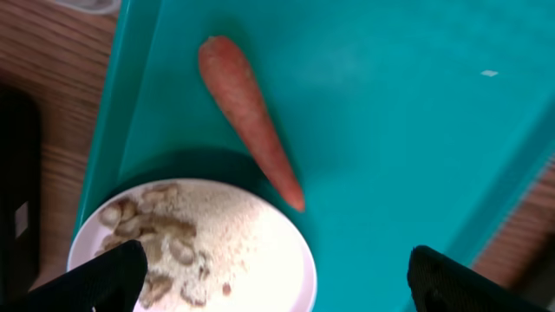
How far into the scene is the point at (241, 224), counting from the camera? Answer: approx. 21.3 cm
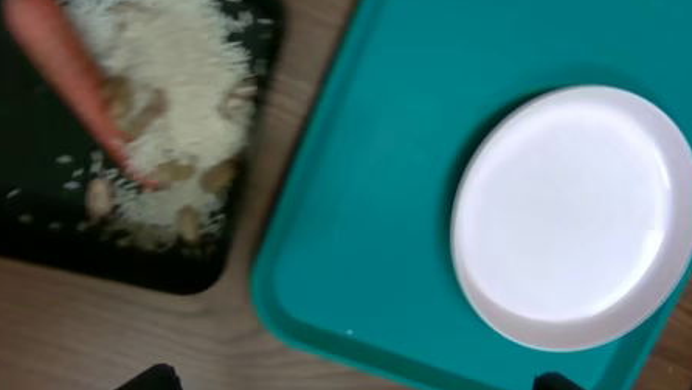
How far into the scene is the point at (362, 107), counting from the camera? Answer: approx. 32.7 cm
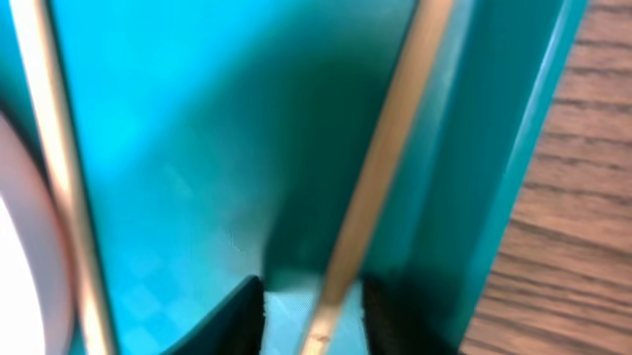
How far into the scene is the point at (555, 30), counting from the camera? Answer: approx. 6.1 cm
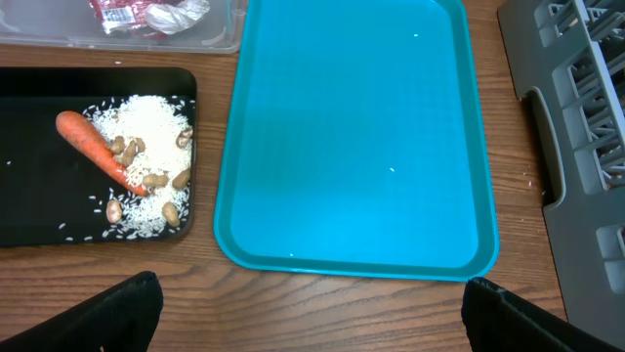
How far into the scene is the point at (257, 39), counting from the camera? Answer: approx. 41.0 cm
